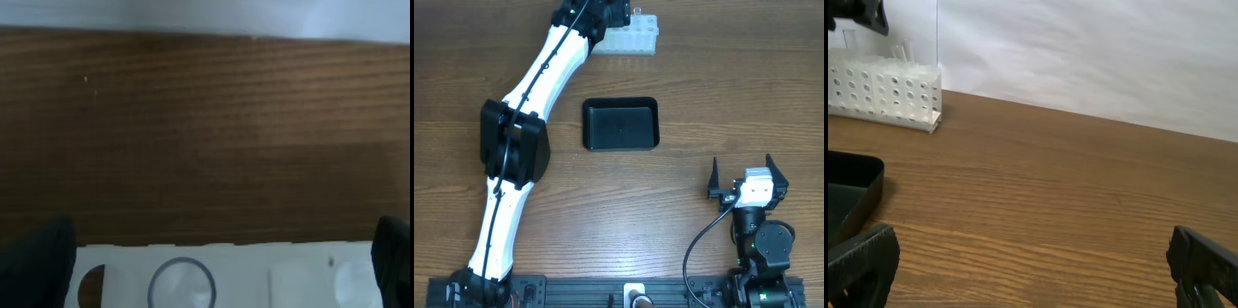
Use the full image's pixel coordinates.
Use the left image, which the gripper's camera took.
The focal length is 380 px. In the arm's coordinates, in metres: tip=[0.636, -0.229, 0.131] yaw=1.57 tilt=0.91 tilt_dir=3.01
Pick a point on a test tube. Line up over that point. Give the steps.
Test tube: at (181, 283)
Spot straight below the gripper: (196, 257)
Offset right in the picture ≈ -0.007 m
Offset up in the picture ≈ -0.013 m
Picture right, in the arm's axes = (cos(yaw), sin(yaw)) = (cos(1.57), sin(1.57)) = (0.001, 1.000)
Picture up, in the arm's axes = (-sin(yaw), cos(yaw)) = (-1.000, 0.001)
Move = offset right · picture right + offset up · picture up = -0.007 · (0.001, 1.000) + (-0.013) · (-1.000, 0.001) = (0.013, -0.007) m
New position = tip + move = (0.636, -0.229) + (0.013, -0.007) = (0.649, -0.236) m
Length of the move = √(0.013² + (-0.007)²) = 0.015 m
Lined up to begin with (within 0.02 m)? 0.015 < 0.02, so yes
